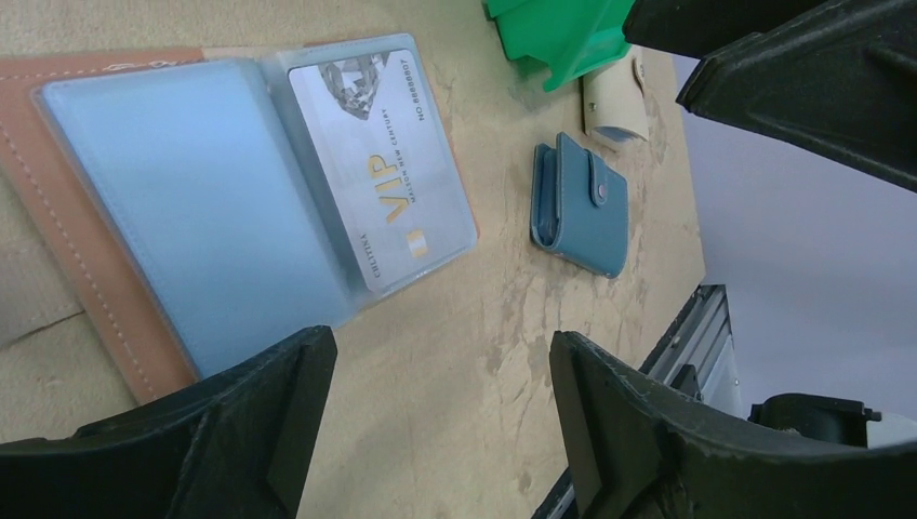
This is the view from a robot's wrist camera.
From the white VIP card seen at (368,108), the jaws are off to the right as seen in the photo.
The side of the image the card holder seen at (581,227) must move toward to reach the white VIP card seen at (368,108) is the left.
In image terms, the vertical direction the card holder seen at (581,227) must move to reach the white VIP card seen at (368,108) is up.
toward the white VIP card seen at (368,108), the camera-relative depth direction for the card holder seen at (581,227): closer
